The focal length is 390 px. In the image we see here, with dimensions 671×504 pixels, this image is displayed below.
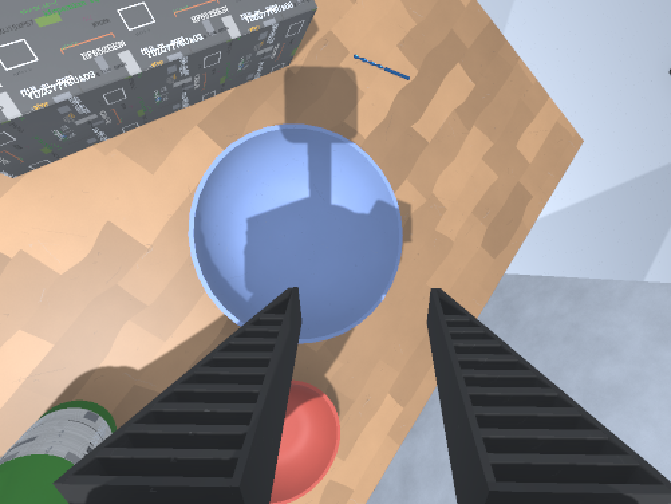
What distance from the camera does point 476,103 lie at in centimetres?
39.5

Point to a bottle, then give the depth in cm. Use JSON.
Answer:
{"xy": [19, 501], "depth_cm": 17.5}

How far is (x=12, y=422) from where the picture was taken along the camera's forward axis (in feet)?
0.868

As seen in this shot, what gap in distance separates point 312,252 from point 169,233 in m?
0.111

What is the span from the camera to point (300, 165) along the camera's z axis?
1.026 ft

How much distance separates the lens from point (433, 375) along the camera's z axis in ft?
1.230

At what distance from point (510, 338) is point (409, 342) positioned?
479 mm

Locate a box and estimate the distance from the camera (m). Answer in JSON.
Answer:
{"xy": [97, 40], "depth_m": 0.212}

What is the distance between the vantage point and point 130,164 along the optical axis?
0.290 metres

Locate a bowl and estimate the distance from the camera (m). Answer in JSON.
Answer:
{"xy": [296, 228], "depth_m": 0.326}

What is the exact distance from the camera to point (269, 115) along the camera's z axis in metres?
0.324

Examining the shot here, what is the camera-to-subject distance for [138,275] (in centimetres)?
29.1

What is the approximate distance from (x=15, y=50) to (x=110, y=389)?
8.38 inches

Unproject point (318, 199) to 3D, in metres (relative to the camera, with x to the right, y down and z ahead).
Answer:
(-0.014, -0.044, 0.331)

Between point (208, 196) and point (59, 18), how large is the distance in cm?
11.4

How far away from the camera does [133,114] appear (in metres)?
0.267

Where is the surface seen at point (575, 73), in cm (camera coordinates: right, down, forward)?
(92.0, -68.2, 146.7)
